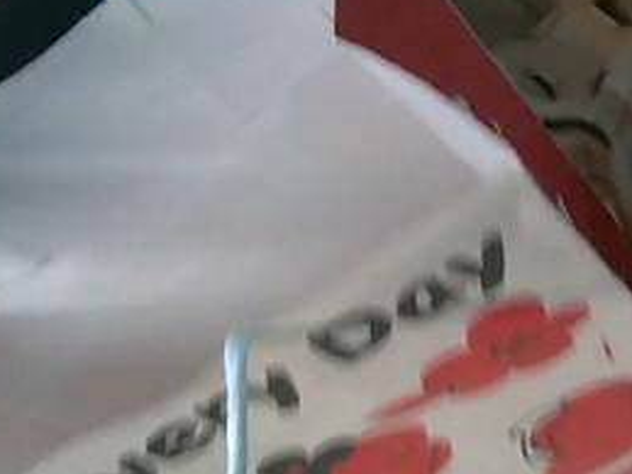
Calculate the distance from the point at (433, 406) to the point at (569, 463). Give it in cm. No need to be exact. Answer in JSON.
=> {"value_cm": 8}
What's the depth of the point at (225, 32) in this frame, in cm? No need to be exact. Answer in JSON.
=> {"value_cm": 25}
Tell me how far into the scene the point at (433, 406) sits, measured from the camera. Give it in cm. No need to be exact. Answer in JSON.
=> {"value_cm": 22}
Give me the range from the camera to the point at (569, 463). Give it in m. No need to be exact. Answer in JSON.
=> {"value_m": 0.28}
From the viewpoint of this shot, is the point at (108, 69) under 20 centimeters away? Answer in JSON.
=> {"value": false}
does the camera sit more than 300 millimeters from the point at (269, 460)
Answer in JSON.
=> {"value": false}
